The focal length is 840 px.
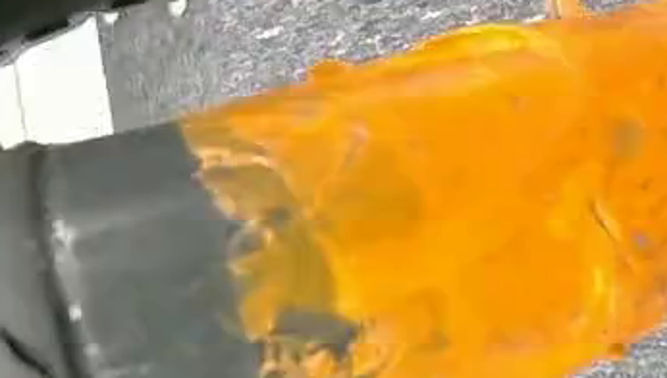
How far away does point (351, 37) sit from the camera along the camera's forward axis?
0.778 m

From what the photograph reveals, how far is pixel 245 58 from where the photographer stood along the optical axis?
35.76 inches

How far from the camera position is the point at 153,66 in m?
1.056

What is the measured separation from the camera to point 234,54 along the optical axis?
924 mm
